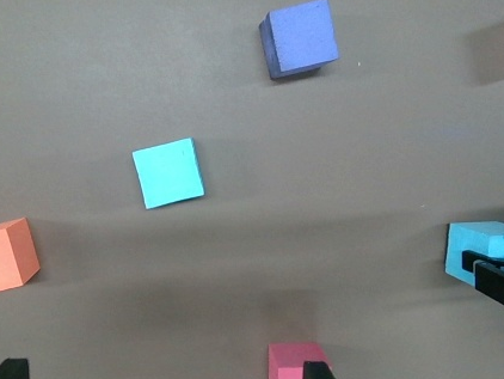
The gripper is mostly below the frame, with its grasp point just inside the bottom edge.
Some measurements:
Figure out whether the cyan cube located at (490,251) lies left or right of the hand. right
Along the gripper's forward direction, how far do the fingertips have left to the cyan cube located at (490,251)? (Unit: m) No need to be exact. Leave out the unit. 0.31
